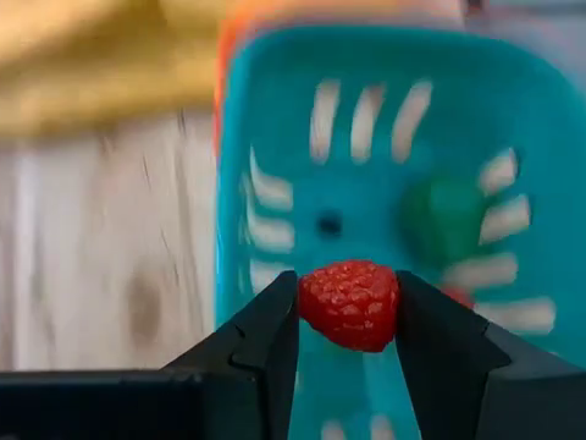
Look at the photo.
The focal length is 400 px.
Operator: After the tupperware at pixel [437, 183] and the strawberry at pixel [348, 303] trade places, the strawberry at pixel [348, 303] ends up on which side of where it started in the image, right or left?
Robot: right
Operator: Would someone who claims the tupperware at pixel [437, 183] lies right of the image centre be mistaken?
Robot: no
